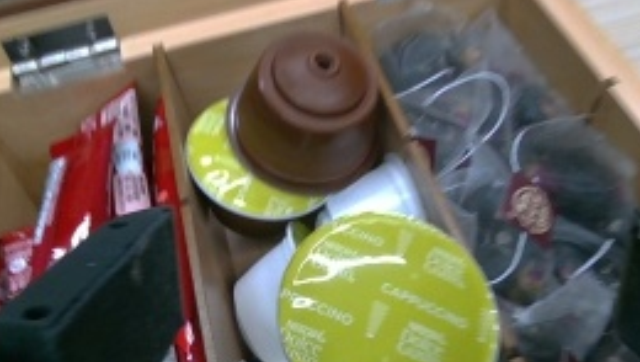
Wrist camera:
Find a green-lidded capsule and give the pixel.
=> (390, 321)
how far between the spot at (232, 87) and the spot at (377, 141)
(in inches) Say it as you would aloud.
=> Three inches
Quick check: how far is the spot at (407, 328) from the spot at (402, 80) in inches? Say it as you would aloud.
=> Four inches
